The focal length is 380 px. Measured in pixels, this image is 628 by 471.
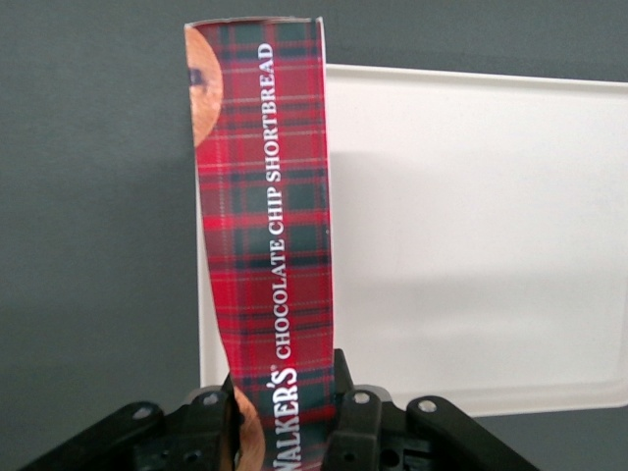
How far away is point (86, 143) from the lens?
0.879 feet

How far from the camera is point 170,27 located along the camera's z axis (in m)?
0.266

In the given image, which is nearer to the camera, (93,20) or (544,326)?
(93,20)

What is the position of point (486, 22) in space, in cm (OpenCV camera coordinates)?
(13.2, -17.0, 29.4)

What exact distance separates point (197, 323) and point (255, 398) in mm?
184

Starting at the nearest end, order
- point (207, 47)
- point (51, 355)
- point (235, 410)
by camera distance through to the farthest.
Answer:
point (207, 47) → point (235, 410) → point (51, 355)

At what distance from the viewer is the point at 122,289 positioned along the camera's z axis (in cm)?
28.3

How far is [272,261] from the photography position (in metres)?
0.117

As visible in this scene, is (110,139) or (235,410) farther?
(110,139)

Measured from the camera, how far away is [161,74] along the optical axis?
269mm

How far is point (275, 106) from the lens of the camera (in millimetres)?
107

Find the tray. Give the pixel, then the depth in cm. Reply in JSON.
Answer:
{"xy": [472, 235], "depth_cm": 31.2}

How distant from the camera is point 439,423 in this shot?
101 millimetres

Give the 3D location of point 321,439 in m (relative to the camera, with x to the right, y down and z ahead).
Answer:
(0.001, 0.064, 0.122)

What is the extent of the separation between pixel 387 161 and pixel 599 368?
0.271 metres

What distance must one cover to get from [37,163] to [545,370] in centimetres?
43.8

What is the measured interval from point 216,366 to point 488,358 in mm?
228

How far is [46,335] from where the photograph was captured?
280 mm
